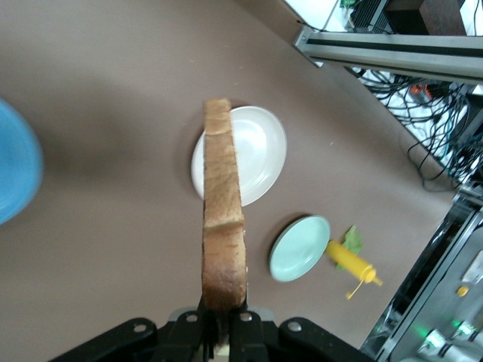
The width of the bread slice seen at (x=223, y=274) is 0.7 in.
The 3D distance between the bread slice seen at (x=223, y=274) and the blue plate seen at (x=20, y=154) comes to 14.9 in.
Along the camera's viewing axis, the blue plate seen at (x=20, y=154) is 14.4 in out.
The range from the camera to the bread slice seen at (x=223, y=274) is 4.6 in.
